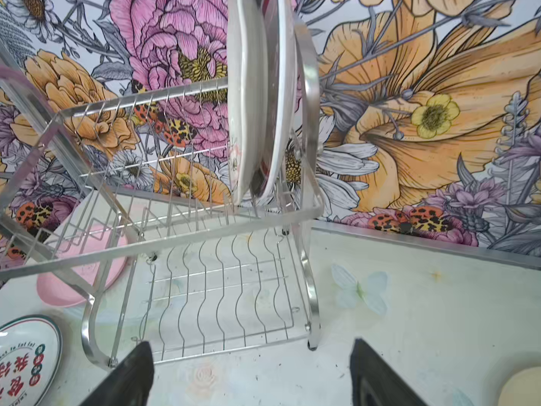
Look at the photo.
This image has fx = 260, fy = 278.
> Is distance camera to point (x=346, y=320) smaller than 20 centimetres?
No
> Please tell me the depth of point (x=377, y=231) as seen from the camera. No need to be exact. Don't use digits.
Fifty-nine centimetres
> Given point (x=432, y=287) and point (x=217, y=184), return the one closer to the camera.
Point (x=432, y=287)
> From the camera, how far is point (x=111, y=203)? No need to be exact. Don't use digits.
Forty-four centimetres
